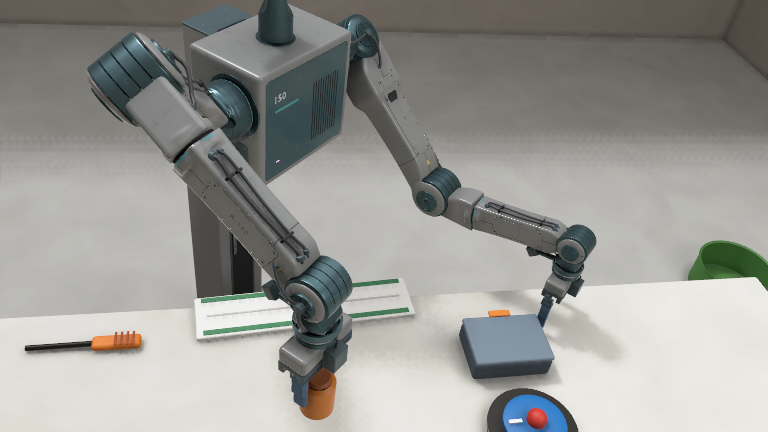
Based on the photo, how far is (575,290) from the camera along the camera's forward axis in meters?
1.595

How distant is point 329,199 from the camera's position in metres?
3.164

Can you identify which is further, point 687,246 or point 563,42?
point 563,42

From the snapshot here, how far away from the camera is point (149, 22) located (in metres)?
4.182

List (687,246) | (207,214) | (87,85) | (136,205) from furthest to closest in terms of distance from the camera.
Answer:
(87,85), (687,246), (136,205), (207,214)

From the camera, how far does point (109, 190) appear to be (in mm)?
3046

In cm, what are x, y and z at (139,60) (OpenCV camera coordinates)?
(-30.2, -19.2, 86.5)

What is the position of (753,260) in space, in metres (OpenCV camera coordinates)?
(1.582, 0.191, 3.003)

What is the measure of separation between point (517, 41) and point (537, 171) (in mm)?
1428

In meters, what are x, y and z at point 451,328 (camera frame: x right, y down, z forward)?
(0.158, 0.263, 1.639)

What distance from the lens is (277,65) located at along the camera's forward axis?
134.5 cm

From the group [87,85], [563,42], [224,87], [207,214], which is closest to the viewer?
[224,87]

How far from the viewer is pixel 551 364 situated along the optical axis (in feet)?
5.218

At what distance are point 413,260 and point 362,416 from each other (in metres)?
1.517

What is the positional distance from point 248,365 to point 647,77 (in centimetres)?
370.1

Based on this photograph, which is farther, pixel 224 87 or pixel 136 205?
pixel 136 205

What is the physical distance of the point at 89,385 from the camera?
141.8 centimetres

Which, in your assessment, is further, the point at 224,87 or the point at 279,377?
the point at 279,377

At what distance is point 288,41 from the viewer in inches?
55.63

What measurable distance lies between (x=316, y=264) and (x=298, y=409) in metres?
0.624

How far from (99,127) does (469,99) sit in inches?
77.14

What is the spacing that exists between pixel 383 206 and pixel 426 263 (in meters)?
0.390

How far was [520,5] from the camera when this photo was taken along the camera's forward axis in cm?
453.0
